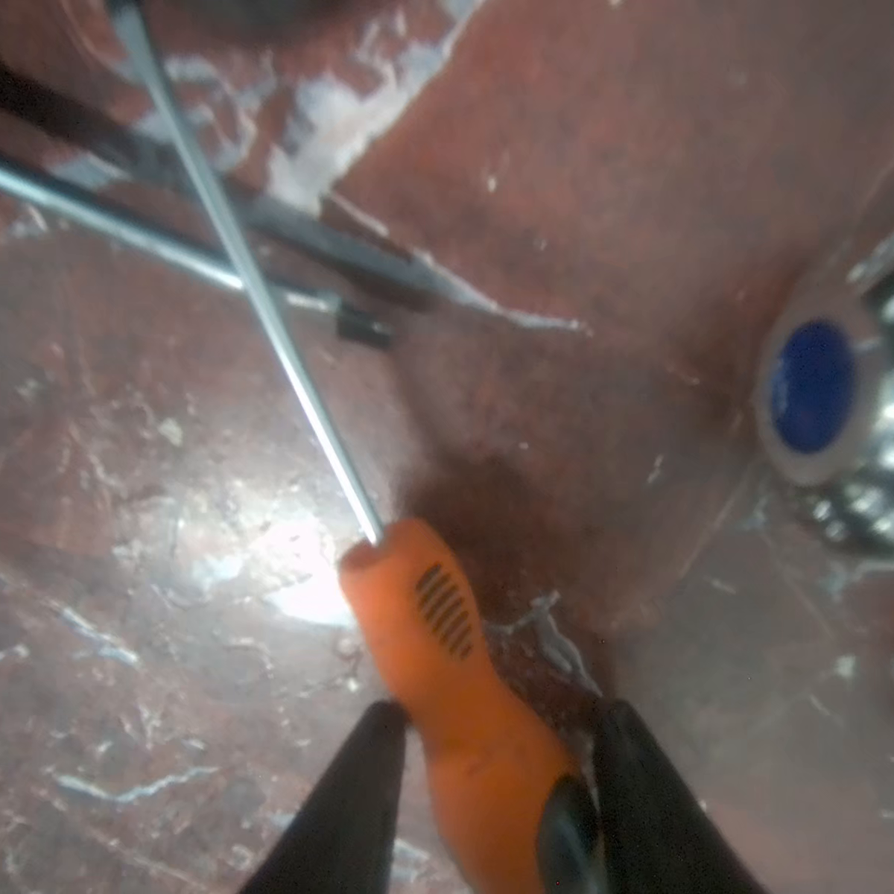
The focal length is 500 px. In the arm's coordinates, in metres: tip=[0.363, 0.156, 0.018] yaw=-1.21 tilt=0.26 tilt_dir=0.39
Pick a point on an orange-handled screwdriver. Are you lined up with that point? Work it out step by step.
Orange-handled screwdriver: pixel (452, 643)
Where the gripper would land: (500, 727)
Error right in the image ≈ -0.009 m
Error up in the image ≈ 0.022 m
Image right, in the arm's axes = (cos(yaw), sin(yaw)) = (cos(-1.21), sin(-1.21)) = (0.353, -0.936)
Image up, in the arm's axes = (-sin(yaw), cos(yaw)) = (0.936, 0.353)
Move = error right × image right + error up × image up = -0.009 × (0.353, -0.936) + 0.022 × (0.936, 0.353) = (0.017, 0.016) m
Goal = tip + move = (0.363, 0.156) + (0.017, 0.016) = (0.380, 0.172) m
Distance to move = √(0.017² + 0.016²) = 0.023 m
Lined up (within 0.02 m)? 0.023 ≥ 0.02, so no
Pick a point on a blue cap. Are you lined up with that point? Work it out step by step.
Blue cap: pixel (812, 388)
Where the gripper would land: (500, 727)
Error right in the image ≈ 0.037 m
Error up in the image ≈ 0.062 m
Image right, in the arm's axes = (cos(yaw), sin(yaw)) = (cos(-1.21), sin(-1.21)) = (0.353, -0.936)
Image up, in the arm's axes = (-sin(yaw), cos(yaw)) = (0.936, 0.353)
Move = error right × image right + error up × image up = 0.037 × (0.353, -0.936) + 0.062 × (0.936, 0.353) = (0.071, -0.013) m
Goal = tip + move = (0.363, 0.156) + (0.071, -0.013) = (0.434, 0.143) m
Distance to move = √(0.071² + (-0.013)²) = 0.072 m
Lined up (within 0.02 m)? 0.072 ≥ 0.02, so no
